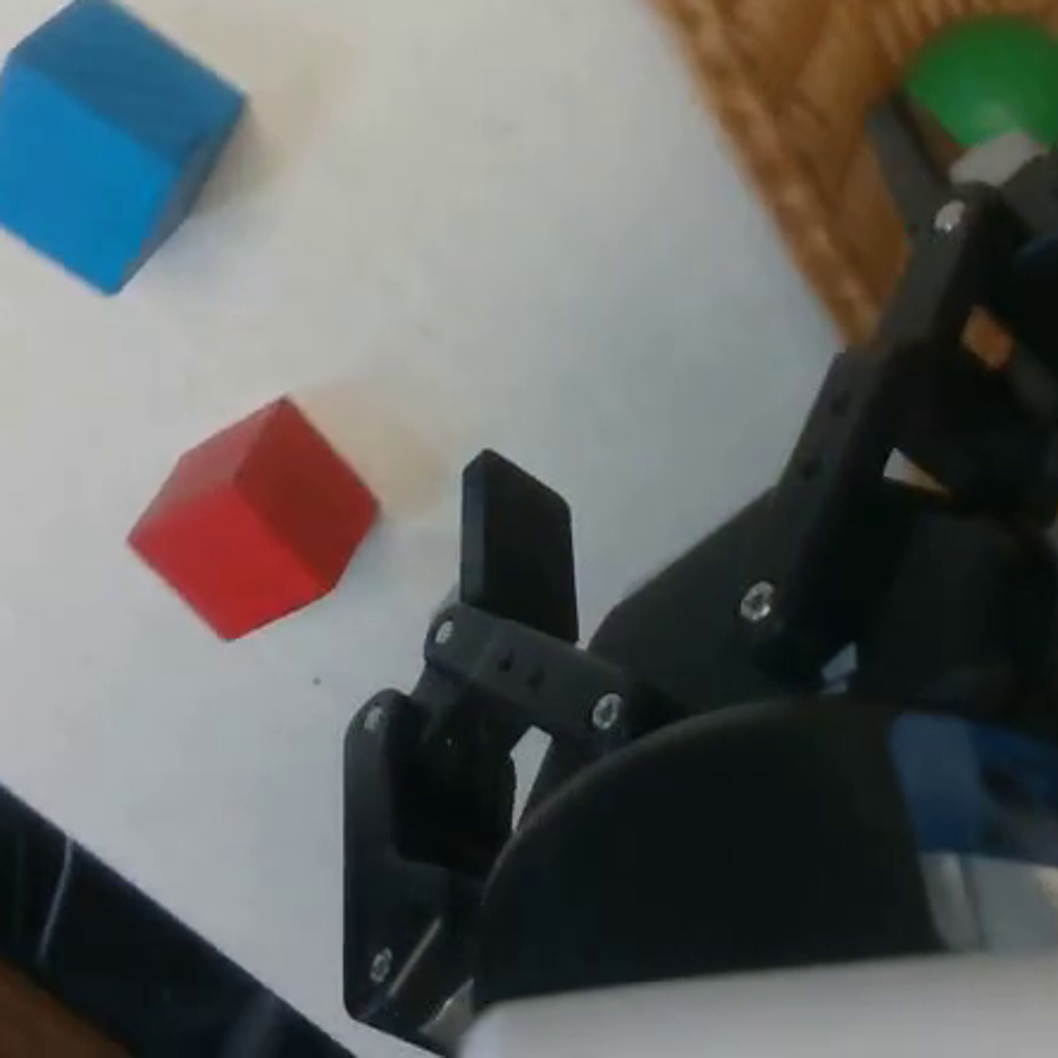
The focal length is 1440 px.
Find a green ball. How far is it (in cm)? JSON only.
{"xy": [990, 75], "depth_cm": 30.7}
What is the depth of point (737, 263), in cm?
40.2
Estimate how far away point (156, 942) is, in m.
1.526
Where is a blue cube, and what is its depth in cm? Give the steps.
Location: (106, 127)
Edges: (28, 241), (161, 38)
Apparent size = √((161 − 28)² + (241 − 38)²) = 243 px
True size ≈ 6.6 cm
Distance from the camera = focal length × true size ÷ apparent size = 1440 × 6.6 ÷ 243 = 39.1 cm
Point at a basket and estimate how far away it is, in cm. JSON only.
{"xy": [799, 15], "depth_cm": 31.9}
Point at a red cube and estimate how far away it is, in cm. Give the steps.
Location: (260, 520)
Edges: (182, 596), (330, 448)
Apparent size = √((330 − 182)² + (596 − 448)²) = 209 px
True size ≈ 6.6 cm
Distance from the camera = focal length × true size ÷ apparent size = 1440 × 6.6 ÷ 209 = 45.5 cm
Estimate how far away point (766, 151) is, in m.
0.311
